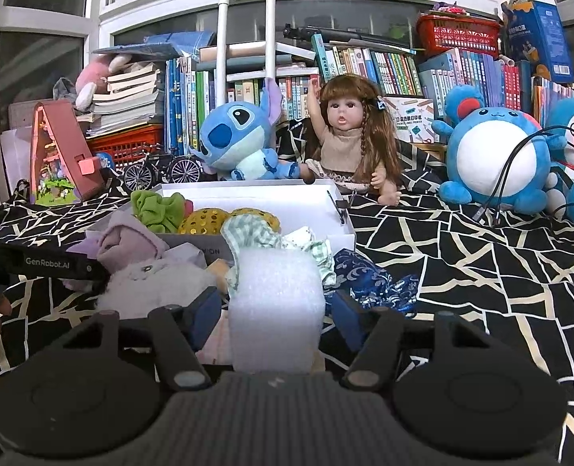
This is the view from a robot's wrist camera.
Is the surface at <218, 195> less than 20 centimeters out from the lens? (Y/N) N
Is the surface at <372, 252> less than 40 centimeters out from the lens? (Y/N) Y
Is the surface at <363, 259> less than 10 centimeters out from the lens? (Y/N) N
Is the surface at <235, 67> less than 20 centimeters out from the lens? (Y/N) N
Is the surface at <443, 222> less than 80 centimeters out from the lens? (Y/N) Y
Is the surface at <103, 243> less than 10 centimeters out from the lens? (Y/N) N
